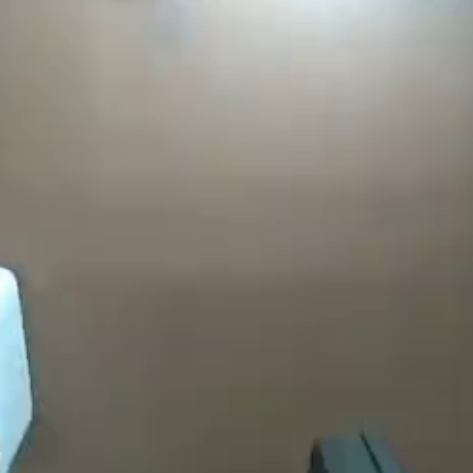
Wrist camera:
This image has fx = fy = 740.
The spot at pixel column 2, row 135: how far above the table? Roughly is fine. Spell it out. Zero millimetres.
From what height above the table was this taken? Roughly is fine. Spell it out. Five hundred sixty-two millimetres.
